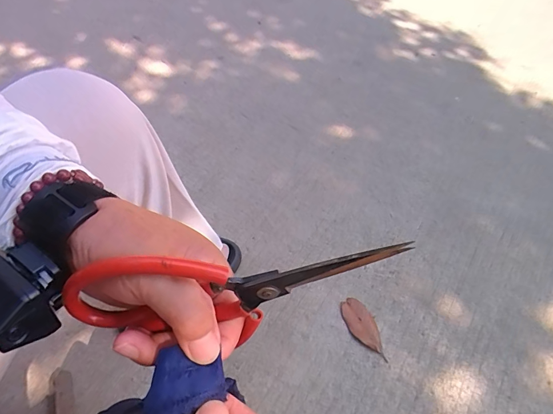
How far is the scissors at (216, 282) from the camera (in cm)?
19.8
